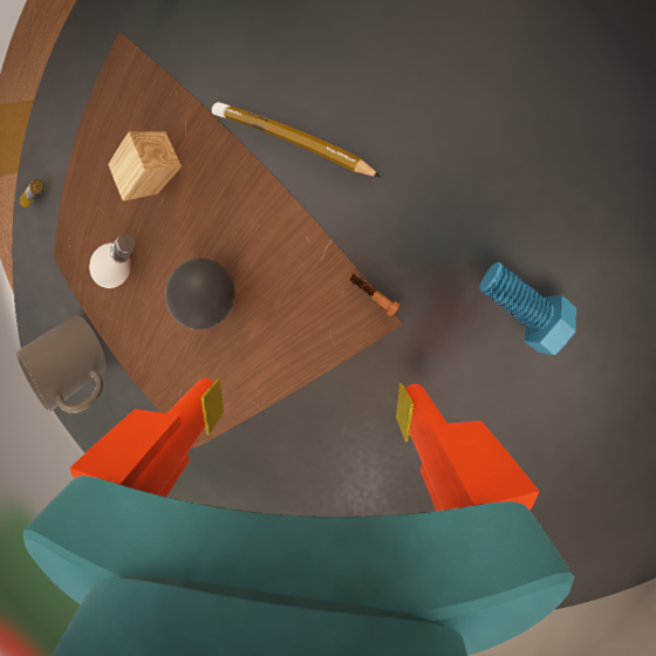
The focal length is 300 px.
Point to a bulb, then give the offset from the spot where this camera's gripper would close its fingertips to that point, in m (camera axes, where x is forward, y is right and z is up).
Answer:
(113,261), offset (0.029, -0.151, 0.087)

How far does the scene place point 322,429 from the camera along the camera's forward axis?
0.706 ft

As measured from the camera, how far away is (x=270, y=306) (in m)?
0.181

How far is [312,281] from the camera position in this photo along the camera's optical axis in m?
0.163

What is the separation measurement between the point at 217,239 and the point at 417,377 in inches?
5.73

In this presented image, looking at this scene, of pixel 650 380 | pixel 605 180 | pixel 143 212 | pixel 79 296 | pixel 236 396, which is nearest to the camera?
pixel 605 180

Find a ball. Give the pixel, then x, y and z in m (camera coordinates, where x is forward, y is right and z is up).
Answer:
(199, 293), at (0.149, -0.067, 0.018)

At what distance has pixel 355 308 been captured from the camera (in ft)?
0.528

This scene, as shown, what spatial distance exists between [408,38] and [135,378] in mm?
386

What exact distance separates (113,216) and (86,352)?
0.191 metres

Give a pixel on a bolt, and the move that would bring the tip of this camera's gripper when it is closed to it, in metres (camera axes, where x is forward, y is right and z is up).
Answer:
[375,295], offset (-0.008, 0.034, 0.053)

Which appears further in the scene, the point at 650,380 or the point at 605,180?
the point at 650,380

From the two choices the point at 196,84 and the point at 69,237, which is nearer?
the point at 196,84

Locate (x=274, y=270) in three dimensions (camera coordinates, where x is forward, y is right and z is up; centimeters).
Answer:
(16.8, -3.0, 3.3)

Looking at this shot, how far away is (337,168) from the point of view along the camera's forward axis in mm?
130

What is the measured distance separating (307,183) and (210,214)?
0.067m

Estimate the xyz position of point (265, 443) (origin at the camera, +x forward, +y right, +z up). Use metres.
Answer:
(0.252, -0.056, -0.103)

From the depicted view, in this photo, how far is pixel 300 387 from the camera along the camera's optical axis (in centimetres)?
20.2

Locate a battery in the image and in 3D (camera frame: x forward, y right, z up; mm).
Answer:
(31, 192), at (217, -368, 167)

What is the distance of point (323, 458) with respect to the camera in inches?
9.13

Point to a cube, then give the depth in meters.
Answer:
(143, 164), 0.131 meters

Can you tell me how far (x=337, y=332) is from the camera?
17.1 cm

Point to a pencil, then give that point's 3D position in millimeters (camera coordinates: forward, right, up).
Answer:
(295,137), at (123, -15, 90)
